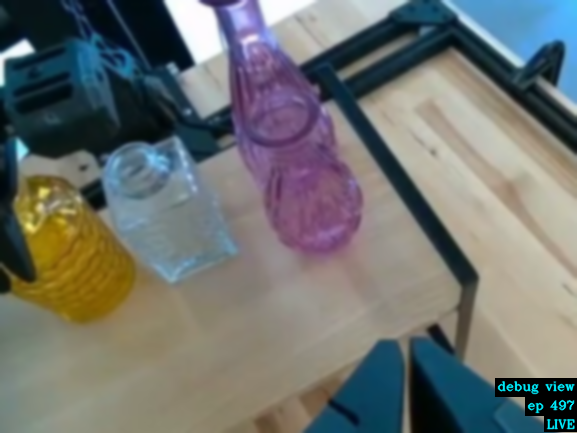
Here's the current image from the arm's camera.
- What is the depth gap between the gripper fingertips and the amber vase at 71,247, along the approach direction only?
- About 18.6 cm.
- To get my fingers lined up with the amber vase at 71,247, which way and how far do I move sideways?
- I'd say 17.7 cm left.
